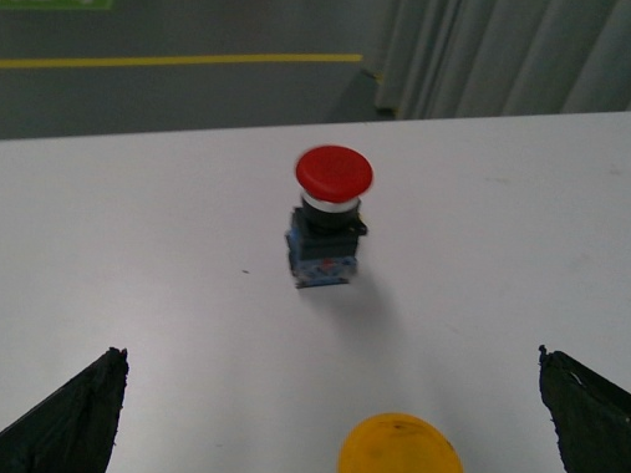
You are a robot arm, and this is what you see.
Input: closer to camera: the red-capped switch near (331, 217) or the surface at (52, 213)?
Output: The red-capped switch near (331, 217).
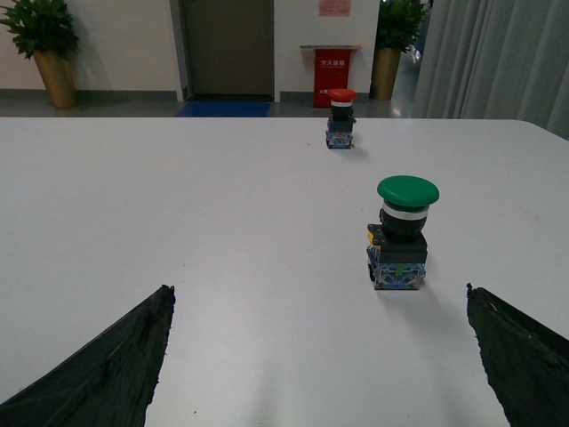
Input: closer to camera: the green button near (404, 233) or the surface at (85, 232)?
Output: The green button near (404, 233).
